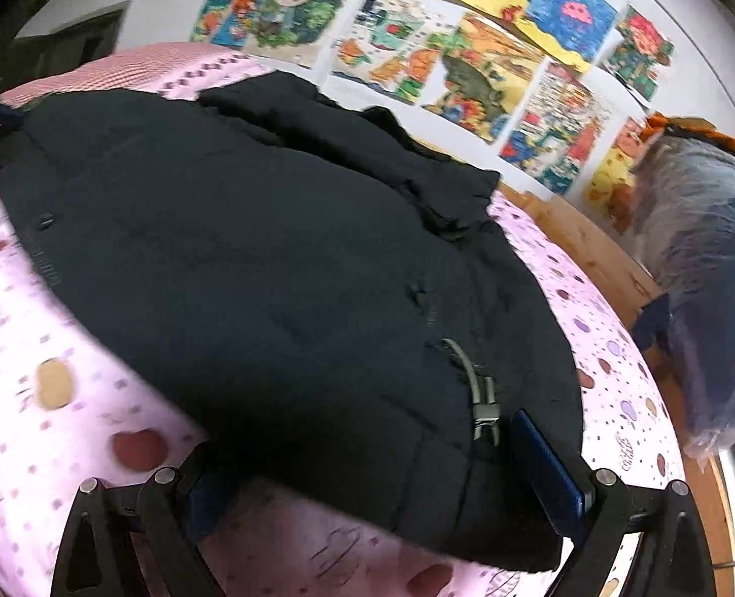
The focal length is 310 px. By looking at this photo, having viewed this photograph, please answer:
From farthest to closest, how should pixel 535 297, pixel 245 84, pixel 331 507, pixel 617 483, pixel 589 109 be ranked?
pixel 589 109, pixel 245 84, pixel 535 297, pixel 331 507, pixel 617 483

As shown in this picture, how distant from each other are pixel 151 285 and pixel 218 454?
0.06m

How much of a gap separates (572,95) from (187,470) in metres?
1.08

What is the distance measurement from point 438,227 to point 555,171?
790mm

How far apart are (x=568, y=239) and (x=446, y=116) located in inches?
18.54

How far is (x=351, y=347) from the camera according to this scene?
0.12m

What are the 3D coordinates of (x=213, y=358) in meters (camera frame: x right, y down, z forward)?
(-0.049, 0.018, 0.089)

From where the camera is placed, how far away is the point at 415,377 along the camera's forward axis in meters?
0.12

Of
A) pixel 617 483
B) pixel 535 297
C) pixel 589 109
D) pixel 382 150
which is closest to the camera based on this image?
pixel 617 483

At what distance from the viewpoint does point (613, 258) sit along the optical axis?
1.591ft

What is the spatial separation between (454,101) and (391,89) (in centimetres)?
17.7

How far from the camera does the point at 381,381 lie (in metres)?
0.11

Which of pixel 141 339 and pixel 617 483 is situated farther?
pixel 141 339

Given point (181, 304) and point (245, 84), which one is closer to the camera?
point (181, 304)

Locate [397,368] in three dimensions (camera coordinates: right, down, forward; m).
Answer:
(0.011, 0.026, 0.117)

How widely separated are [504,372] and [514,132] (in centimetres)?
87.7

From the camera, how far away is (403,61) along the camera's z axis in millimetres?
681

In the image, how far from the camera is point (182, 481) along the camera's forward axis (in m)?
0.06

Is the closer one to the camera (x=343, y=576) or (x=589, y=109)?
(x=343, y=576)

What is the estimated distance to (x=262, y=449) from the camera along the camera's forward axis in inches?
3.27

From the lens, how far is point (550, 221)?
73.2 cm

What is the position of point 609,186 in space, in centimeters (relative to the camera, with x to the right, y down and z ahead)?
(78.4, -39.0, 75.4)

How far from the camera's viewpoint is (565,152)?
0.74 metres
